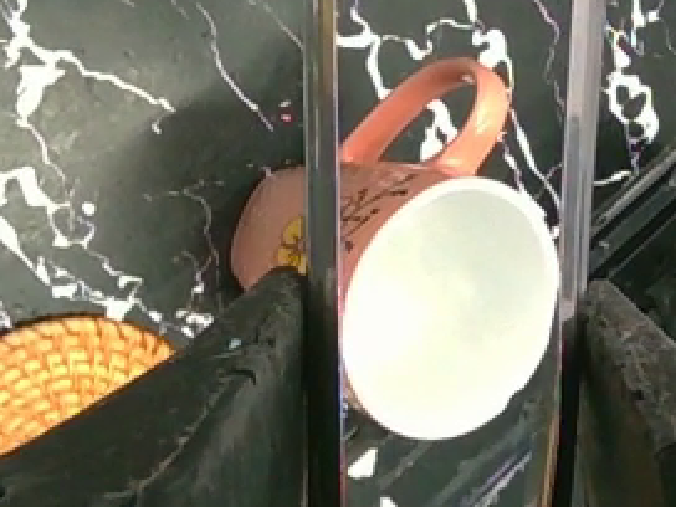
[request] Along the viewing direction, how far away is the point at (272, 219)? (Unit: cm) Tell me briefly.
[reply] It's 37.6 cm away.
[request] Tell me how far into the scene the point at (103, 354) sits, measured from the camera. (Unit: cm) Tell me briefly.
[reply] Depth: 37.8 cm.
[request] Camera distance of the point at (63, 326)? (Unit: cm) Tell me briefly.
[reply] Maybe 36.8 cm.
